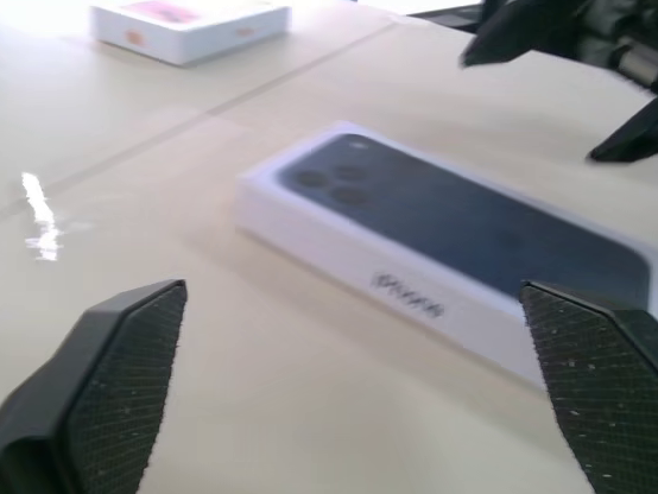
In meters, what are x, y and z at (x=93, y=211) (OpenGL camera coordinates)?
(-0.103, 0.015, -0.200)

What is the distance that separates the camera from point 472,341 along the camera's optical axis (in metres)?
0.171

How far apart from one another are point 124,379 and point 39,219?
0.510 feet

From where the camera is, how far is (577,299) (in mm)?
85

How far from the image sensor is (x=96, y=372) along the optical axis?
0.061 meters

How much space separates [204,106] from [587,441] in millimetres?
281

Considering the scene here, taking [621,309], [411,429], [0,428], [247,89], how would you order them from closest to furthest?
[0,428]
[621,309]
[411,429]
[247,89]

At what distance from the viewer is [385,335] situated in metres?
0.173

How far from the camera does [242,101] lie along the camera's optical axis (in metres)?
0.316

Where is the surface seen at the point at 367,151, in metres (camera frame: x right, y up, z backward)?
(0.019, 0.047, -0.233)

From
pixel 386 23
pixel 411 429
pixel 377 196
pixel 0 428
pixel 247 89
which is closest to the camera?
pixel 0 428

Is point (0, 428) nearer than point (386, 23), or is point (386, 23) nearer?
point (0, 428)

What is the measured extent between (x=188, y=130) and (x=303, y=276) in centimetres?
13.4

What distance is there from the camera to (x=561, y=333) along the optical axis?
0.289 feet

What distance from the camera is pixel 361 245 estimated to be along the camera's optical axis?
17.8 cm

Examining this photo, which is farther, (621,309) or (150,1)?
(150,1)

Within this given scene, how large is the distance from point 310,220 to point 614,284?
4.79 inches

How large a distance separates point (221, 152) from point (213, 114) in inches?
1.93

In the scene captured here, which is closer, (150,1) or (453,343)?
(453,343)

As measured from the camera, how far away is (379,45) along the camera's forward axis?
47.9cm

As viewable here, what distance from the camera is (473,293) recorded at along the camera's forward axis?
0.535ft

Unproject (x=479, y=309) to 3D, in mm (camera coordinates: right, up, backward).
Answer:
(52, -22, -163)
